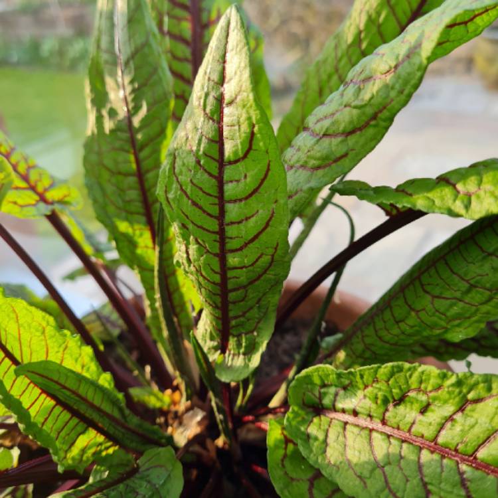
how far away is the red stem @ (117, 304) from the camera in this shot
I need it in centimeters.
37.4
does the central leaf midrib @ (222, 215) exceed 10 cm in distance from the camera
Yes
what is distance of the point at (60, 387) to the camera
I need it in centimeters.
28.3
